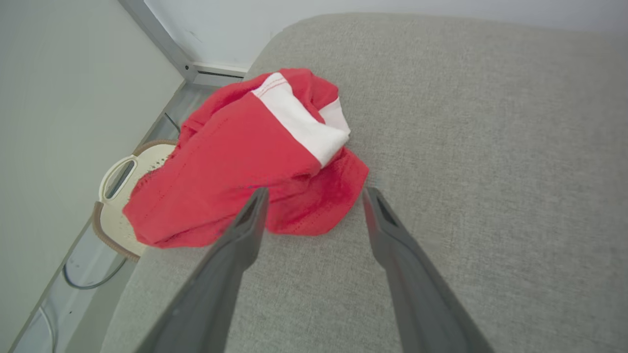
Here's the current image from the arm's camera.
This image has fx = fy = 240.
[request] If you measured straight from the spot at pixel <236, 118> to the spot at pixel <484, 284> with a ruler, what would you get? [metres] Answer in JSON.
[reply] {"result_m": 0.163}
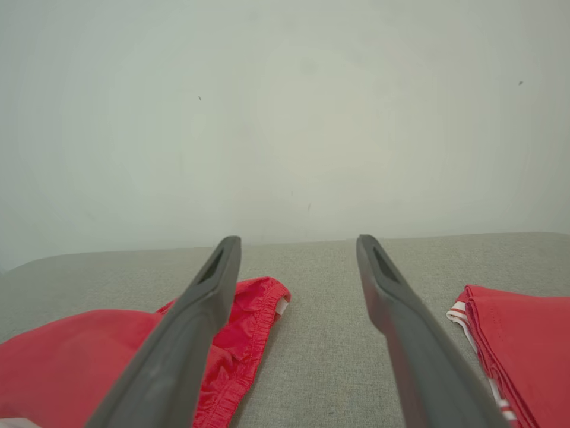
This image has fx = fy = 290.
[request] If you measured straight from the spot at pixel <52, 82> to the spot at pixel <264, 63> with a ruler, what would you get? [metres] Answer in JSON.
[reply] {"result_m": 0.461}
